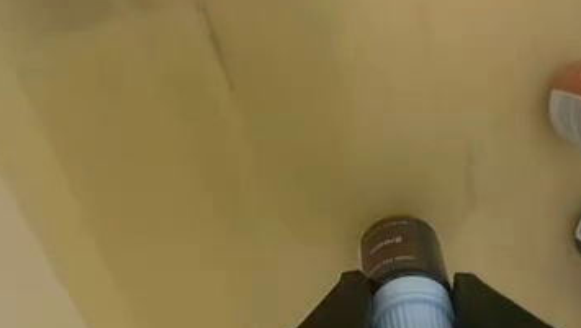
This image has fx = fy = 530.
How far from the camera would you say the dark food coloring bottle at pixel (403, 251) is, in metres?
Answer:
approx. 0.108 metres
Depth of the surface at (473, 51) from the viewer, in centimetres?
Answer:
approx. 11.5 centimetres
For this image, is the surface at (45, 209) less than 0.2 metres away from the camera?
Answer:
yes
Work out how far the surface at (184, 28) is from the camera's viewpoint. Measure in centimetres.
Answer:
approx. 11.2 centimetres
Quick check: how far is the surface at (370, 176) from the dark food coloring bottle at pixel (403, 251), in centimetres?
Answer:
approx. 2.1 centimetres
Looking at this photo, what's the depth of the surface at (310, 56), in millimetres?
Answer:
approx. 115 millimetres
